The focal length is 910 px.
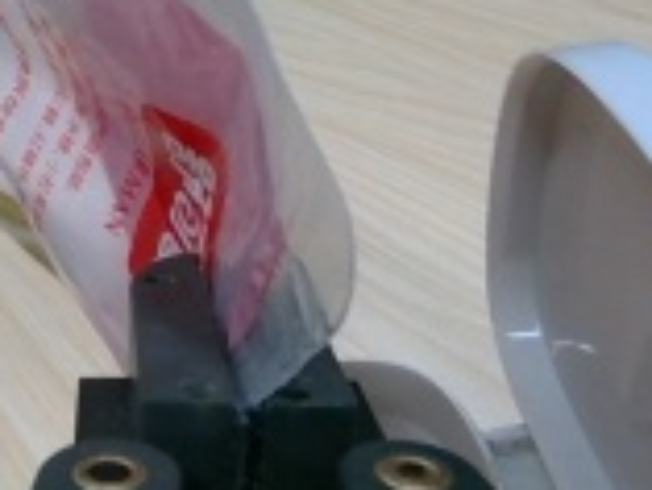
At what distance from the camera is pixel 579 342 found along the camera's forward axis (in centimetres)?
17.4

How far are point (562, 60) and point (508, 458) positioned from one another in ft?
0.261

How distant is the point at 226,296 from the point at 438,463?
0.031 meters

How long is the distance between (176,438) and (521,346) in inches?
4.77

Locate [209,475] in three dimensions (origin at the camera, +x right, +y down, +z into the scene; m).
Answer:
(-0.010, 0.020, 0.079)

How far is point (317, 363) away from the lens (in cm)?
9.0

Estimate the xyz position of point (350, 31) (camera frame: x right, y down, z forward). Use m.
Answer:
(0.012, -0.123, 0.539)

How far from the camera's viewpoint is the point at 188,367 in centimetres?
8.5

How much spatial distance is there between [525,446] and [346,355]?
16.5 centimetres

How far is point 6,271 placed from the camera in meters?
0.404

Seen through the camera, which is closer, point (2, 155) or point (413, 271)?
point (2, 155)

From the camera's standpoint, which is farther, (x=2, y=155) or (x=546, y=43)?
(x=546, y=43)

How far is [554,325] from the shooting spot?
182 mm

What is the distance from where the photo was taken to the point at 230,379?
85 millimetres

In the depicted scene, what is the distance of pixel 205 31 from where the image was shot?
96 mm

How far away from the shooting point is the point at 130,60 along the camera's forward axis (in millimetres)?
105

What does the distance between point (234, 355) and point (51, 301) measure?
0.315 metres

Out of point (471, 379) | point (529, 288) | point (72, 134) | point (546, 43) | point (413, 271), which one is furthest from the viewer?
point (546, 43)

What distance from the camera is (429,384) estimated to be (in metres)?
0.194

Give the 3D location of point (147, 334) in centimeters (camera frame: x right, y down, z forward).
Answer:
(-1.8, 0.9, 8.9)

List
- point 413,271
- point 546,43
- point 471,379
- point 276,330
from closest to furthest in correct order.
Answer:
1. point 276,330
2. point 471,379
3. point 413,271
4. point 546,43

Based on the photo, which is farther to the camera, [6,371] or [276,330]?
[6,371]
